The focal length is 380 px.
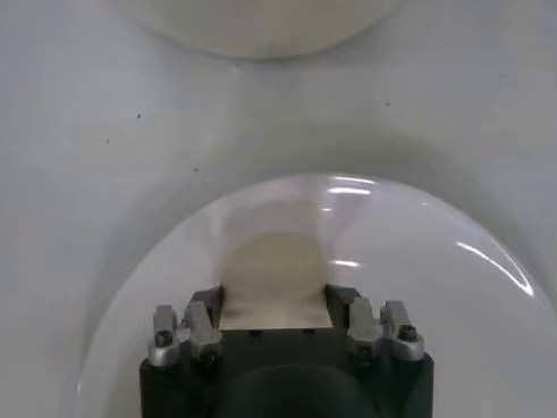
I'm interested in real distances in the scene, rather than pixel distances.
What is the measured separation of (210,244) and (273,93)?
12.9 cm

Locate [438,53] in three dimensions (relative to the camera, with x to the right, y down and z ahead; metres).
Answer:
(0.128, -0.124, 0.305)

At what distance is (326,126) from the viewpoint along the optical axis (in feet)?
0.95

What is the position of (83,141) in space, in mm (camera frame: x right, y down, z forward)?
(-147, -51, 277)

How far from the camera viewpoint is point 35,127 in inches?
10.89

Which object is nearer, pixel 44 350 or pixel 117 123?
pixel 44 350

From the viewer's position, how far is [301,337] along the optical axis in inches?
6.25

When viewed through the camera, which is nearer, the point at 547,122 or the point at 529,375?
the point at 529,375

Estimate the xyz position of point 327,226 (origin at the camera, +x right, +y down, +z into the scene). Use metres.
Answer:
(0.033, 0.012, 0.259)

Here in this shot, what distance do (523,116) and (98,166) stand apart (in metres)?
0.33

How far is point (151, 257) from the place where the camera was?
23.6 cm

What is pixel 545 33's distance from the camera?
313 mm

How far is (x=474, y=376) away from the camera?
0.25 meters

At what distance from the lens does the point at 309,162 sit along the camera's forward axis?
28.2 cm

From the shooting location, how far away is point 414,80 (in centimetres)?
30.0

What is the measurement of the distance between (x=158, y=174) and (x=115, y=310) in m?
0.10

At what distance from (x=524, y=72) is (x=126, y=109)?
0.32 metres

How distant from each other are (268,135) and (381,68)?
0.11 m

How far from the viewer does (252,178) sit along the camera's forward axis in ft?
0.91

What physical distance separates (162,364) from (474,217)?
0.24 metres

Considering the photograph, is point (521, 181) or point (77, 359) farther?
point (521, 181)
